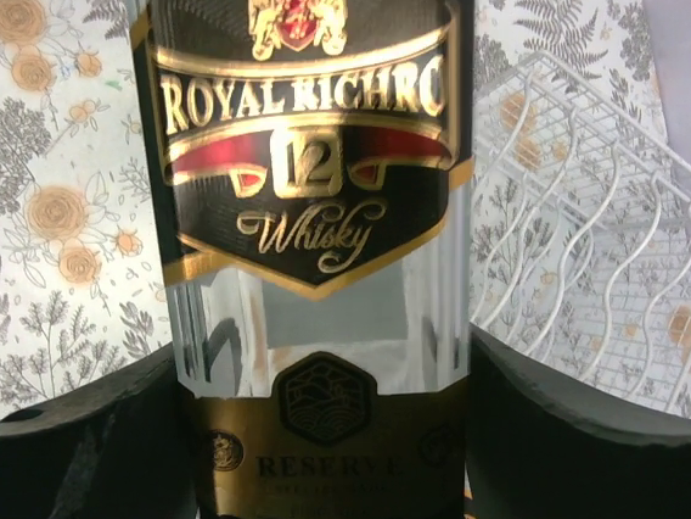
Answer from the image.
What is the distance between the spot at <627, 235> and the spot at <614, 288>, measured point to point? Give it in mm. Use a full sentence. Measured in 3D, the distance from the spot at <627, 235> to the spot at <614, 288> is 56 mm.
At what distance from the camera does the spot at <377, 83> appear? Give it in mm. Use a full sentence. The distance between the lens and the spot at <377, 83> is 82 mm.
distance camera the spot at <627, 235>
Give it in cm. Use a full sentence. Measured from the camera, the spot at <627, 235> is 49.6 cm away.
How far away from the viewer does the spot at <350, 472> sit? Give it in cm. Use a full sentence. Seen from the camera, the spot at <350, 472> lies at a depth of 9.4 cm.
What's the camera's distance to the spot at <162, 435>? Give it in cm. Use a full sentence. The distance from the camera to the spot at <162, 435> is 9.6 cm.
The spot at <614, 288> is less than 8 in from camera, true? No.
